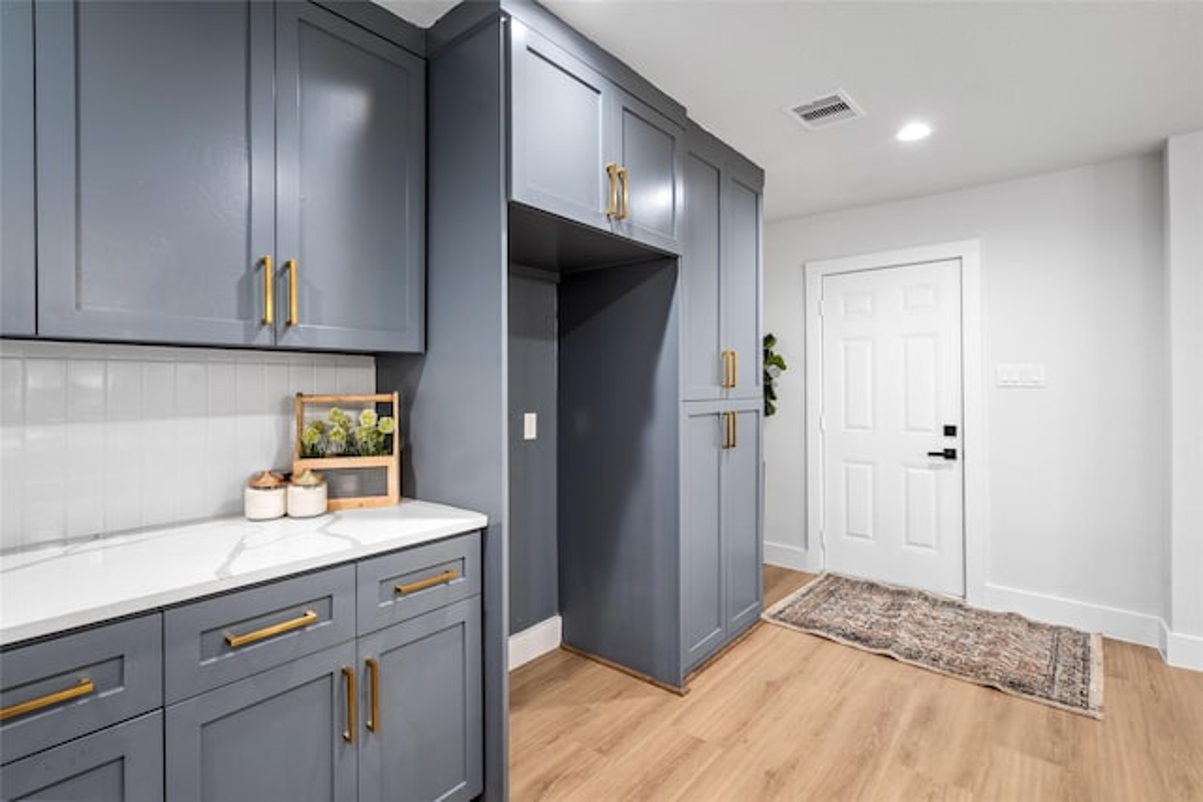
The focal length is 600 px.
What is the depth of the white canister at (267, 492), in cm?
175.2
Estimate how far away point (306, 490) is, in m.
1.769
